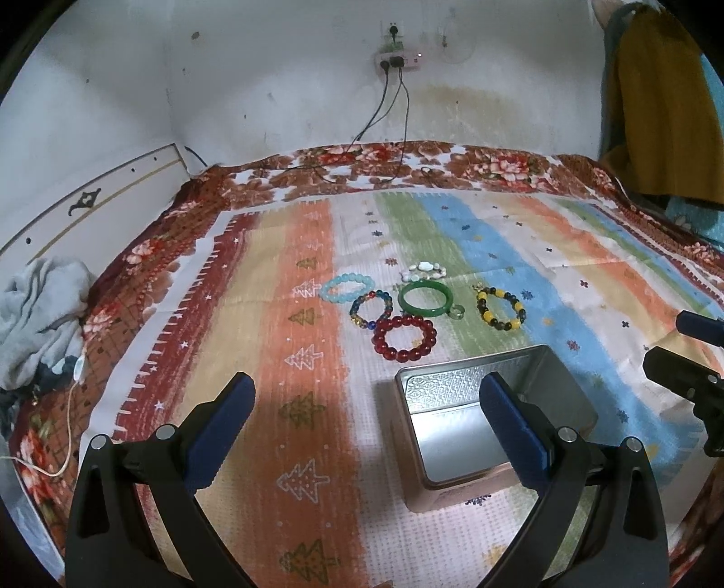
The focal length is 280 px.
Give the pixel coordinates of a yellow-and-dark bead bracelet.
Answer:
(500,310)

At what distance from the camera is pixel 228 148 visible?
97.2 cm

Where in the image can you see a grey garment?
(36, 307)

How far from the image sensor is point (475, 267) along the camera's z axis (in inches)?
16.94

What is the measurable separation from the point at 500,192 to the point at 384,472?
867 mm

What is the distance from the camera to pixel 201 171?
0.959 meters

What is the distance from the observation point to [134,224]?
62.5 cm

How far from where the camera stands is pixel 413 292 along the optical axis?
15.17 inches

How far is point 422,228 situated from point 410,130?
2.339ft

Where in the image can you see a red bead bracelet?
(403,338)

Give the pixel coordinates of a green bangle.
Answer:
(423,296)

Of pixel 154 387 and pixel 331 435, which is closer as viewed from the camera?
pixel 331 435

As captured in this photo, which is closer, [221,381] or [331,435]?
[331,435]

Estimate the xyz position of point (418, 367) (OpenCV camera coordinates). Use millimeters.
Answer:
(38, 51, 200)

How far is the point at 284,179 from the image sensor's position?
838mm

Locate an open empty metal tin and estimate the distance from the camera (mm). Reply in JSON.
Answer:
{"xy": [452, 389], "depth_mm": 218}

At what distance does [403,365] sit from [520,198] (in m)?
0.735

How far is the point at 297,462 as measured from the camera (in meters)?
0.195

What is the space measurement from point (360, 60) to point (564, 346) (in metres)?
1.159

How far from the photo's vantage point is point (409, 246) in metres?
0.487

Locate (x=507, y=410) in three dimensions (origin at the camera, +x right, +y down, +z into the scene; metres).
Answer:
(0.049, 0.039, 0.083)

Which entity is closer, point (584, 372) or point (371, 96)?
point (584, 372)
